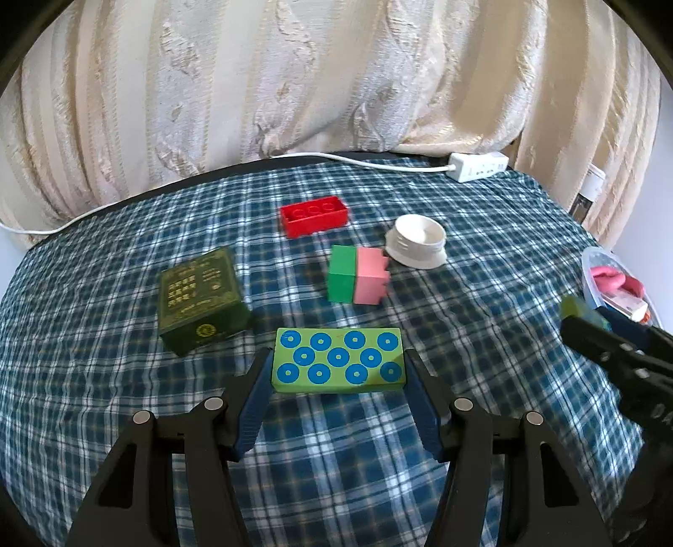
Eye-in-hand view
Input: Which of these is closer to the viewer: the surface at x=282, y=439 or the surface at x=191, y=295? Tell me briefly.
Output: Pretty sure it's the surface at x=282, y=439.
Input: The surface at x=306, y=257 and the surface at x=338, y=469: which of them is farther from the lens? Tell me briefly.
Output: My answer is the surface at x=306, y=257.
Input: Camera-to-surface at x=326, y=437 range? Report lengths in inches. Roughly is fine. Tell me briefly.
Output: That's 5 inches.
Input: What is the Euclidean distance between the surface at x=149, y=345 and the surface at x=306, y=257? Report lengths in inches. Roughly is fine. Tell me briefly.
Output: Somewhere around 6 inches.
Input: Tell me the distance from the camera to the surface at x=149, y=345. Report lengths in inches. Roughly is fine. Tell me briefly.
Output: 6 inches.
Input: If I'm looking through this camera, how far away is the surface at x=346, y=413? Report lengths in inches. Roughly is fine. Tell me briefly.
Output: 6 inches or so.
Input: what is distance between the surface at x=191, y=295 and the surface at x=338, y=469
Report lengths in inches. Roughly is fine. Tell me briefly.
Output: About 6 inches.
